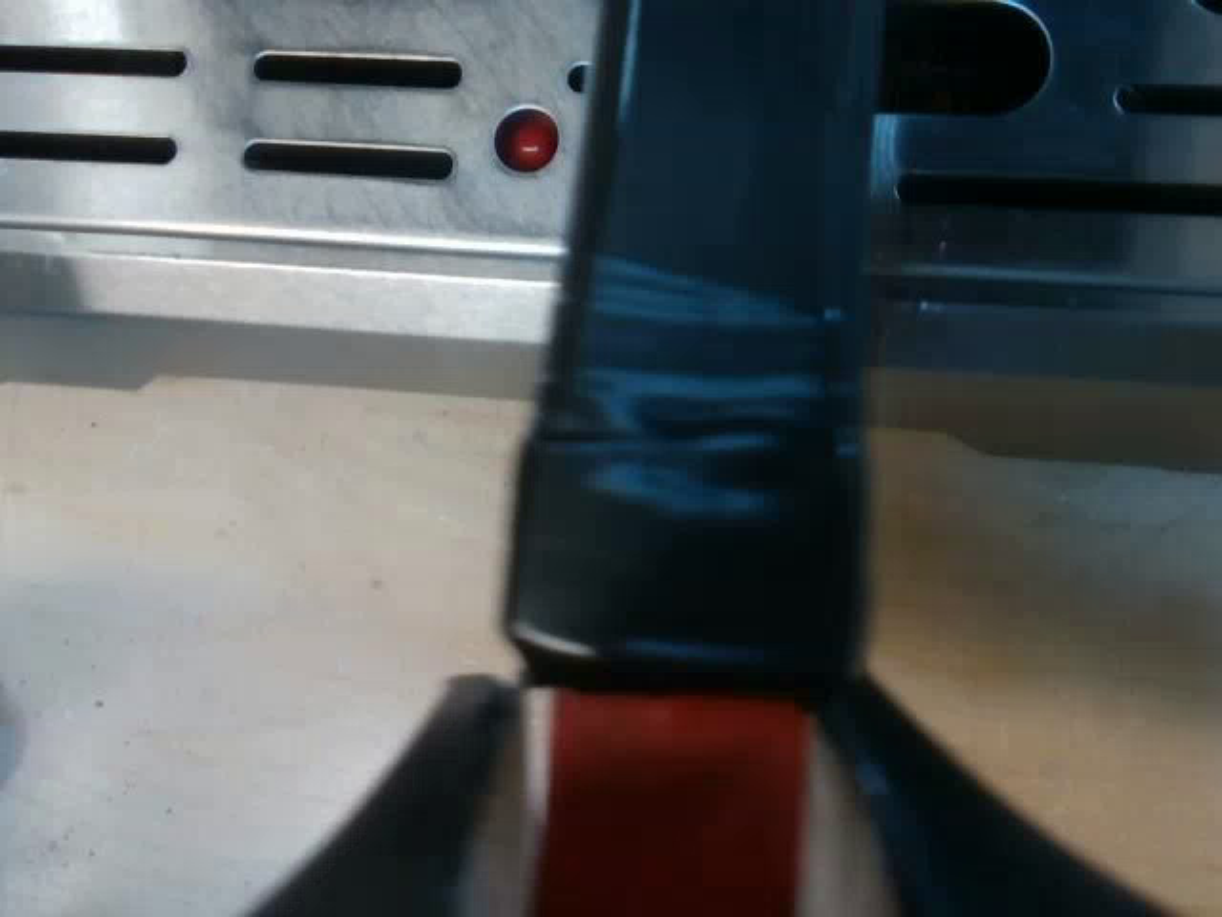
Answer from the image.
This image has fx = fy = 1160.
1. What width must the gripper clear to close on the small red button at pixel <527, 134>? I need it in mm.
11 millimetres
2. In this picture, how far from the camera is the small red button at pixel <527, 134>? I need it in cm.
19.6 centimetres
